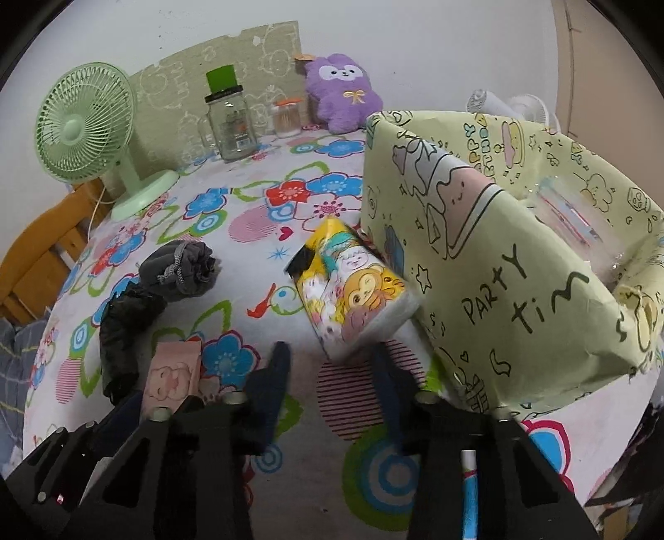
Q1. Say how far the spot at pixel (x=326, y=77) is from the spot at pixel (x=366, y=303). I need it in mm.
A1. 492 mm.

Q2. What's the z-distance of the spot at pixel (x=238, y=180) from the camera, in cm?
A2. 33.1 cm.

